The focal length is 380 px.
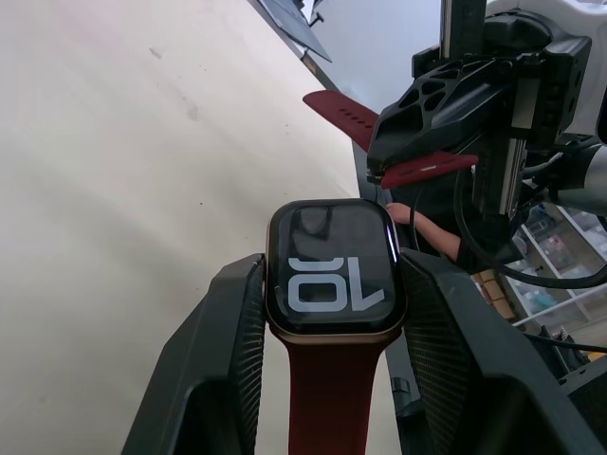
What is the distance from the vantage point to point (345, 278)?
0.295 feet

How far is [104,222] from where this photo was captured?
0.16 meters

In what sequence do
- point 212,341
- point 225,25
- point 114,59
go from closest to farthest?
point 212,341 → point 114,59 → point 225,25

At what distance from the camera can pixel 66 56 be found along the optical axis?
0.20 meters

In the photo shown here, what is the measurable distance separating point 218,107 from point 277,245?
238mm

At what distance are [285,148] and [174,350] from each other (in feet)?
1.01

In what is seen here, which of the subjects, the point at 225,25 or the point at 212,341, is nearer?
the point at 212,341

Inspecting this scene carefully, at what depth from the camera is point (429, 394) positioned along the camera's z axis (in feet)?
0.26

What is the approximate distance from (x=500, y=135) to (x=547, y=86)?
2.2cm

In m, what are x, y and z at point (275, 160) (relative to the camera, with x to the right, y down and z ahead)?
(-0.023, -0.057, 0.325)

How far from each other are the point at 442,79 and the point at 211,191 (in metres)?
0.15

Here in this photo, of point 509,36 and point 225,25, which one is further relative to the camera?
point 225,25

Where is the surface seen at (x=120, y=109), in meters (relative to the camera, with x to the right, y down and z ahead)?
(-0.104, -0.066, 0.211)

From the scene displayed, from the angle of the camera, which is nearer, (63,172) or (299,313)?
(299,313)

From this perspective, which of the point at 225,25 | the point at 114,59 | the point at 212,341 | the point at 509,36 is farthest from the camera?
the point at 225,25

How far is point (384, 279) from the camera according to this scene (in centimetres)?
9.0

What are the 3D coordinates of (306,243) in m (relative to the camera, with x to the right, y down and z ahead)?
(0.001, 0.004, 0.097)

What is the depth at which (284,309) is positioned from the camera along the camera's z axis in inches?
3.35

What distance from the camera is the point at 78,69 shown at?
0.20 m

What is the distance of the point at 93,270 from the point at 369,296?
0.11 m

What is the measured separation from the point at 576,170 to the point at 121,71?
1.158 ft

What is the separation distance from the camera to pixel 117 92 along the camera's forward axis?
0.715ft

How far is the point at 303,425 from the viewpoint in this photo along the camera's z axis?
0.311 feet
